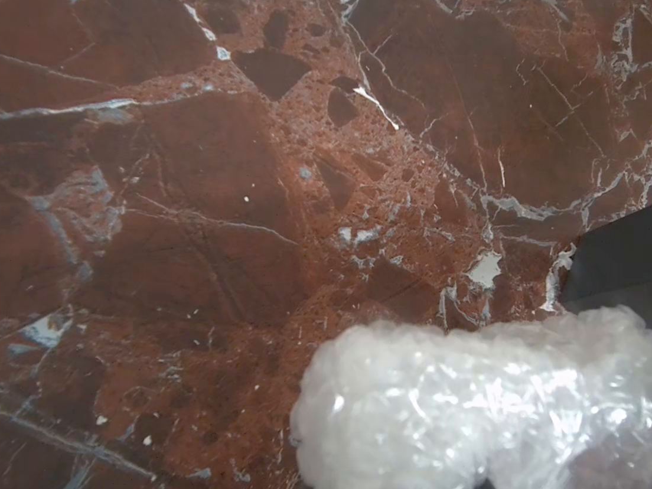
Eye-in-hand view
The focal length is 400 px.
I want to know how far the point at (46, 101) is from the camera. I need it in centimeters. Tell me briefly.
About 16.8 cm.

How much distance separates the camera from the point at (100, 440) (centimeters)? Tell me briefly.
14.0 cm or so.

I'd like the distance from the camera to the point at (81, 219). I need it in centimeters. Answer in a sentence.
The point at (81, 219) sits about 15.8 cm away.

